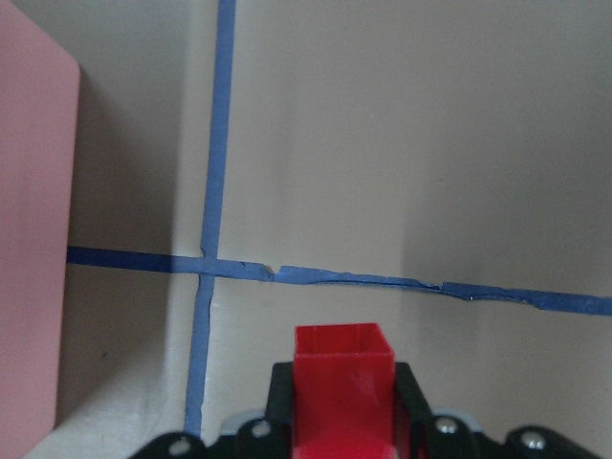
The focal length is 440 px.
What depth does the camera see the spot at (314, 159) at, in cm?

25.0cm.

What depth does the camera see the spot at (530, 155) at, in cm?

24.2cm.

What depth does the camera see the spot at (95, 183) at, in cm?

26.0cm.

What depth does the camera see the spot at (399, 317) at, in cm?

24.6cm.

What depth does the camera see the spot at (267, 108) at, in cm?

25.2cm.

